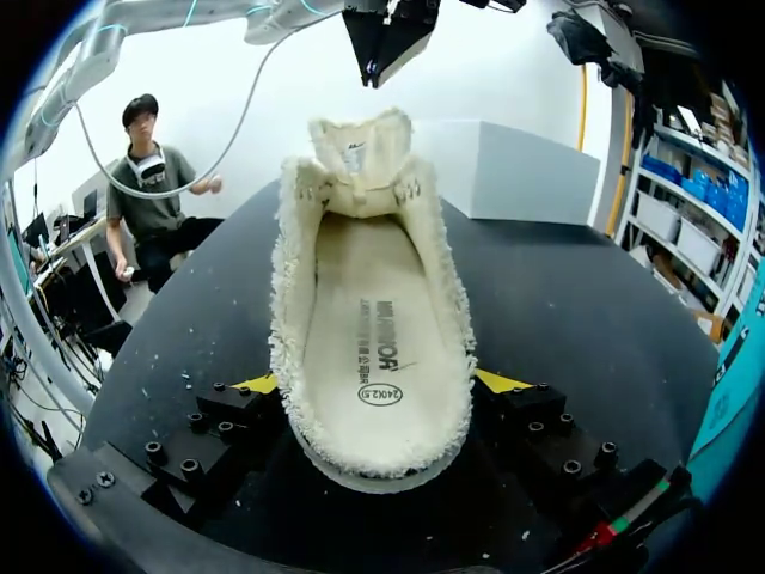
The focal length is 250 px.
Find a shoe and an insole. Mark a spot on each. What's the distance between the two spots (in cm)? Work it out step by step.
Shoe: pixel (373, 341), depth ~ 11.9 cm
Insole: pixel (384, 382), depth ~ 9.7 cm
Gap in the image plane ~ 1.3 cm
Depth gap = 11.9 - 9.7 = 2.2 cm
Total distance = sqrt(gap in the image plane**2 + depth gap**2) = sqrt(1.3**2 + 2.2**2) = 2.6 cm
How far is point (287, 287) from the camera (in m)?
0.094
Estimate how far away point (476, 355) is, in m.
0.141
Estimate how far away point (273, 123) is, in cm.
115.2
